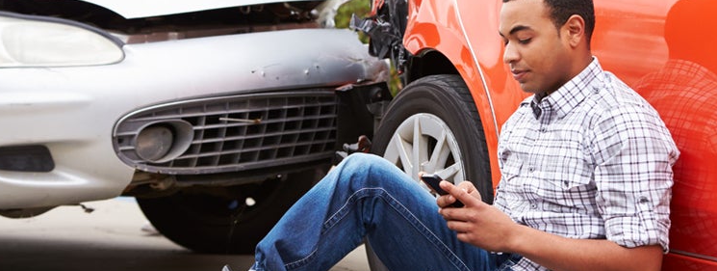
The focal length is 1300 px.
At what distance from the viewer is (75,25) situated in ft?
13.9

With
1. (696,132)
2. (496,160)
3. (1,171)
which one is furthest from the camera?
(1,171)

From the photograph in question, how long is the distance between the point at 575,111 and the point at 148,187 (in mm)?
2067

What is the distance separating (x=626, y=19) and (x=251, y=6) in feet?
6.55

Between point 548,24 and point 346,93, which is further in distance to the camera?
point 346,93

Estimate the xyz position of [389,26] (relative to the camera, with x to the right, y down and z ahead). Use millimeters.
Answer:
(101, -358, 4273)

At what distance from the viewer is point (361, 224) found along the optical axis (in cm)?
305

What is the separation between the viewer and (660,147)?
263 centimetres

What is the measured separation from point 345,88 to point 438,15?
2.63 feet

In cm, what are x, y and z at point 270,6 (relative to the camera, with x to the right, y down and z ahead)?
(-32, -47, 473)

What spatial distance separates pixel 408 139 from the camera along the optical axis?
3.81 m

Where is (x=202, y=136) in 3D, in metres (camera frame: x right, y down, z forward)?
(-0.51, 0.00, 4.30)

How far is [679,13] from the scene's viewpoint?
276cm

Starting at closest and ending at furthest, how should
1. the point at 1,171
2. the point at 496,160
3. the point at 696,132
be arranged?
the point at 696,132, the point at 496,160, the point at 1,171

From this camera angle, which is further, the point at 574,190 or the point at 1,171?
the point at 1,171

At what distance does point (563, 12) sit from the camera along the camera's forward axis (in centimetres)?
276

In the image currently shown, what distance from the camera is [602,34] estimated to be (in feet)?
9.91

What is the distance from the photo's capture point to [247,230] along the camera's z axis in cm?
522

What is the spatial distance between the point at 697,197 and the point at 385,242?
0.75m

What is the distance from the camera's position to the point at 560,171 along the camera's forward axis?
2759 millimetres

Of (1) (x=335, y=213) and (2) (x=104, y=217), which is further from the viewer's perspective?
(2) (x=104, y=217)

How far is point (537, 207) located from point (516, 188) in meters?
0.09

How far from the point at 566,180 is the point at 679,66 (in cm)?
35
